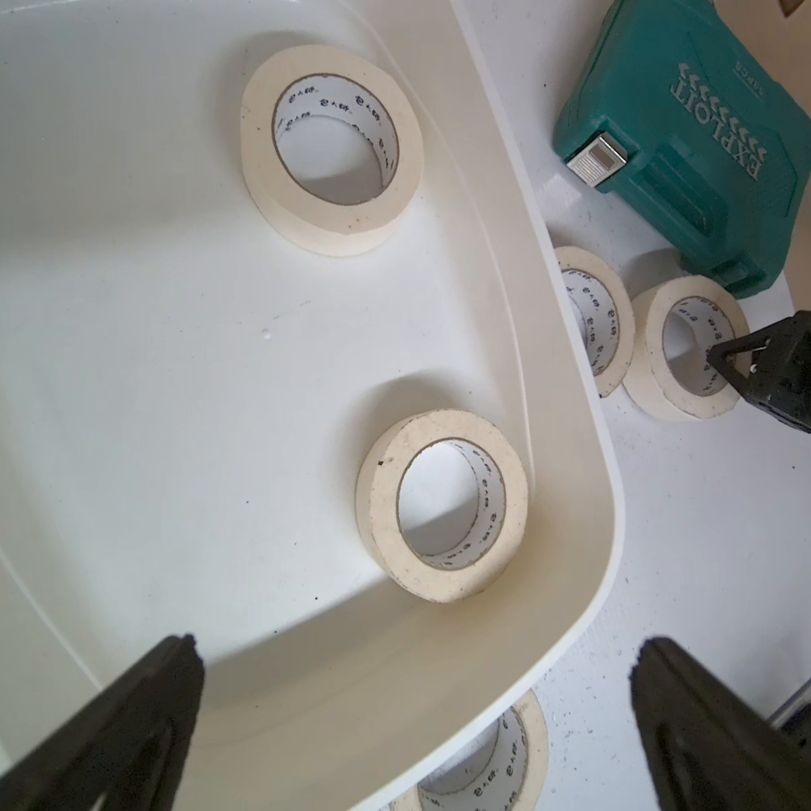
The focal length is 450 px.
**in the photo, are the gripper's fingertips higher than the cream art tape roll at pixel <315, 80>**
No.

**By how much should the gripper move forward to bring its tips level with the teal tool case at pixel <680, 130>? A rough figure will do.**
37 cm.

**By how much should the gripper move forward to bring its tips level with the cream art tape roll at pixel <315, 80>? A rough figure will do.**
28 cm.

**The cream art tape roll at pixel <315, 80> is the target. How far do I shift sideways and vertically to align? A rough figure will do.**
Left: 7 cm / up: 13 cm.

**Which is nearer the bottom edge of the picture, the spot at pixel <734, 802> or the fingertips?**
The spot at pixel <734, 802>.

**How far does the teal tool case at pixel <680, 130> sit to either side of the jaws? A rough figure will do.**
Right: 22 cm.

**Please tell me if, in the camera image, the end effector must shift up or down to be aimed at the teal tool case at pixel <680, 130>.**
Up.

